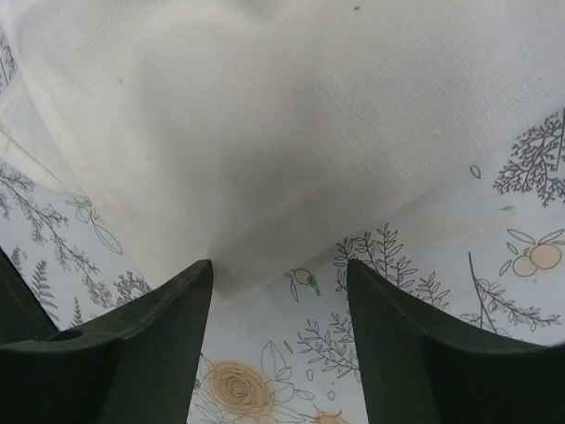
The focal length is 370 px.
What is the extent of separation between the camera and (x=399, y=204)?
0.466ft

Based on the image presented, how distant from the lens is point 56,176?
19.2 cm

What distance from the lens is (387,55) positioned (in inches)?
4.96

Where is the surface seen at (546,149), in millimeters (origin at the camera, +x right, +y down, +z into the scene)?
(88, -21, 121)

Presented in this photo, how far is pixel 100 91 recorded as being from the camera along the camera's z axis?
16.6 cm

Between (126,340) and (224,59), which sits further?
(224,59)

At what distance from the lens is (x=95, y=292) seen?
0.214 metres

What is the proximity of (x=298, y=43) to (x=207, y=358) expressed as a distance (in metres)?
0.166

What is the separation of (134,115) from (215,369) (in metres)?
0.141

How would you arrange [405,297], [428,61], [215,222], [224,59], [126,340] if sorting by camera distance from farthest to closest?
[215,222]
[224,59]
[428,61]
[405,297]
[126,340]

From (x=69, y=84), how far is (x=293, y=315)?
5.93 inches

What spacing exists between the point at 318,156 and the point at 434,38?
0.055 metres

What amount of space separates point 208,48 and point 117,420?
0.422 feet

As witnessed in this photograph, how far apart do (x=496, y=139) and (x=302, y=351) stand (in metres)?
0.127

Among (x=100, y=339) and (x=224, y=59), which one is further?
(x=224, y=59)

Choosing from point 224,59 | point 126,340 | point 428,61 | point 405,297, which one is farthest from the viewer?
point 224,59

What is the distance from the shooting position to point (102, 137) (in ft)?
0.569

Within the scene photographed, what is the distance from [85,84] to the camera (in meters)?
0.167

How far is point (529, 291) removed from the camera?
138mm

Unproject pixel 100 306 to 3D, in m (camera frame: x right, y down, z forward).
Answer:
(-0.109, 0.057, 0.216)

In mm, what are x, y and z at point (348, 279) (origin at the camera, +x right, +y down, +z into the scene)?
(26, 27, 144)

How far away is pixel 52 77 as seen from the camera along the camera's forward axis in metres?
0.171

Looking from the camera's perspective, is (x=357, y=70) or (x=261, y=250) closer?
(x=357, y=70)
